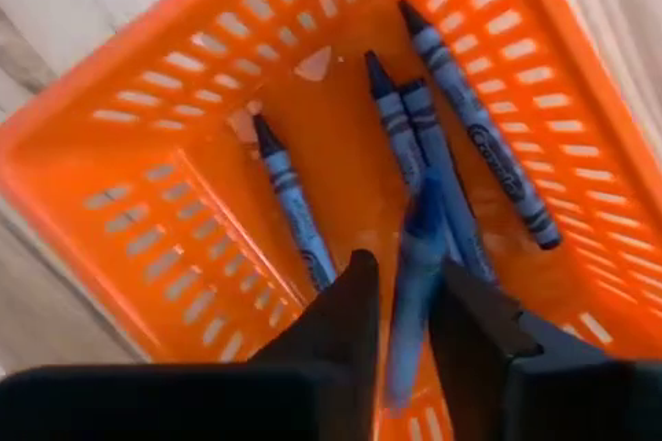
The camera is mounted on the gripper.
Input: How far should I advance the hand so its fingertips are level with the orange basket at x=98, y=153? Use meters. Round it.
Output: 0.01
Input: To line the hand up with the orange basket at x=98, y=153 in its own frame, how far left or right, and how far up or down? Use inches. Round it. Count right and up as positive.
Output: -3, 1
